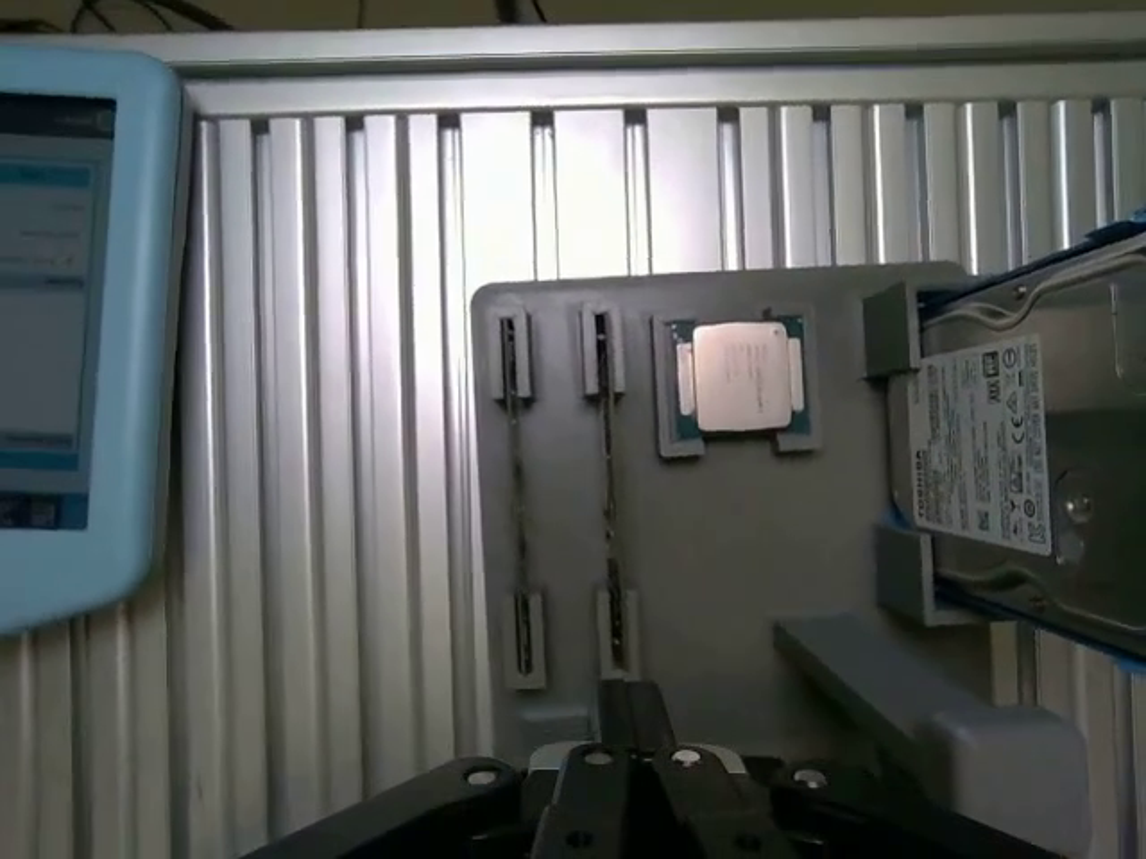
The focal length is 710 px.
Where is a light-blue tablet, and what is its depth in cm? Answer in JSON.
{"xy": [94, 120], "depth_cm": 26.6}
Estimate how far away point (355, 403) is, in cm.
29.8
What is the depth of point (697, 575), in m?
0.289
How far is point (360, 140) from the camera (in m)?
0.301
